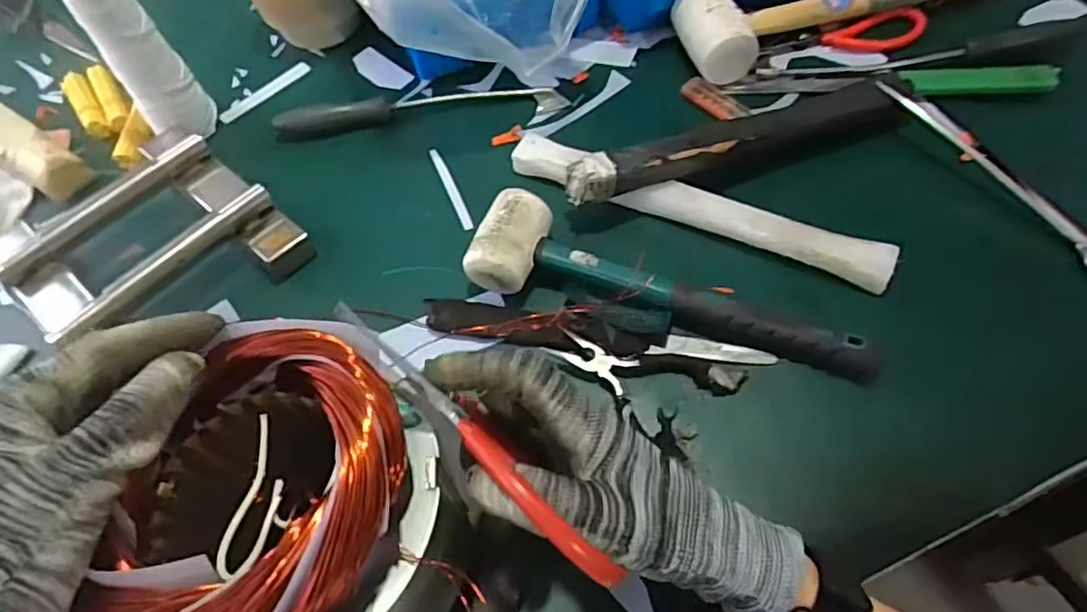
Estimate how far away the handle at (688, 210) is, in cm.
51.3
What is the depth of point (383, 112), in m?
0.59
